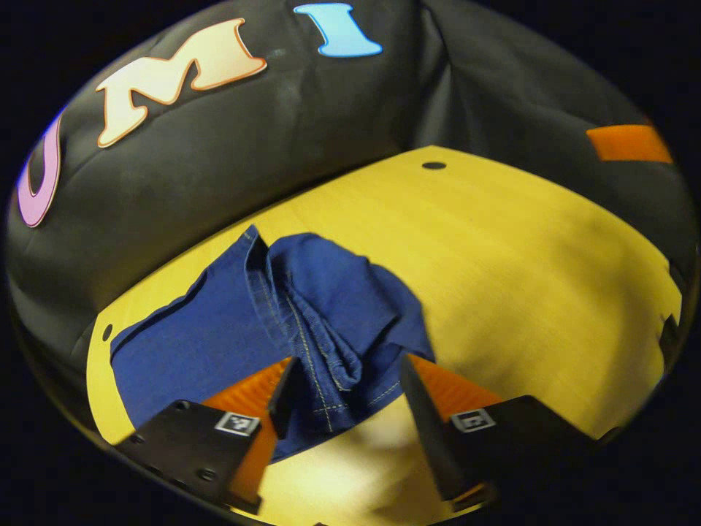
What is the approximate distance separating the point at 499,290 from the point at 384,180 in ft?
1.060

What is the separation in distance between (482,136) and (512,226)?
1.396ft

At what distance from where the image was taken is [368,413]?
146 mm

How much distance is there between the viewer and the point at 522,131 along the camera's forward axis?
434mm

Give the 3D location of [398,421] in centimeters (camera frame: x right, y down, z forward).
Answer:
(3.7, 13.6, 13.7)

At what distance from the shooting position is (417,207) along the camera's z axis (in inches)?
13.21

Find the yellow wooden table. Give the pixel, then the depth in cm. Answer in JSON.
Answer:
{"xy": [525, 256], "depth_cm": 22.3}

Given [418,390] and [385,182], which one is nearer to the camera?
[418,390]

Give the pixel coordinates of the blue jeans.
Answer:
(291, 307)

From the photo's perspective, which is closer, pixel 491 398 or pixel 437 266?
pixel 491 398

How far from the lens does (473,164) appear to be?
424mm

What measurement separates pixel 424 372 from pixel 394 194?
337 mm

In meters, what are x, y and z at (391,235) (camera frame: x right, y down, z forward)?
(0.053, -0.041, 0.300)

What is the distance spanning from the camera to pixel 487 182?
0.359 meters

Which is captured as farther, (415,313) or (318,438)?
(415,313)

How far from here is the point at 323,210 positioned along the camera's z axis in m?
0.387

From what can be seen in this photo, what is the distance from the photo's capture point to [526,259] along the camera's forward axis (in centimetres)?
21.9

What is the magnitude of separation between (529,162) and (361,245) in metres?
0.655

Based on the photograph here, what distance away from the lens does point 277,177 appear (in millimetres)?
418
